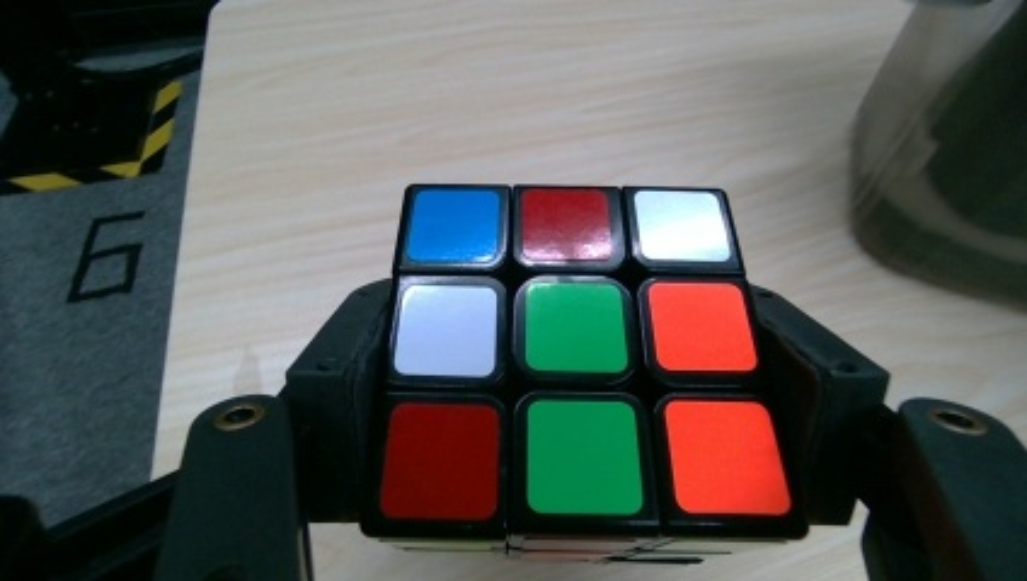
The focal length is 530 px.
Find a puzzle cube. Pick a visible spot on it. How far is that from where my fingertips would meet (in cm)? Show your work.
Where the fingertips would meet: at (558, 325), depth: about 11.4 cm
Puzzle cube: at (582, 364), depth: about 8.2 cm
Forward = object depth - fingertip depth = 8.2 - 11.4 = -3.2 cm
Right of the fingertips: about 0.1 cm
Down from the fingertips: about 0.4 cm
Total distance = sqrt(forward^2 + right^2 + down^2) = sqrt((-3.2)^2 + 0.1^2 + 0.4^2) = 3.2 cm
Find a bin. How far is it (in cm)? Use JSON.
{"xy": [945, 146], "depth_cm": 18.3}
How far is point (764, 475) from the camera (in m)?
0.072
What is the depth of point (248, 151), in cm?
26.5
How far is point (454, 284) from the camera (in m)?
0.090
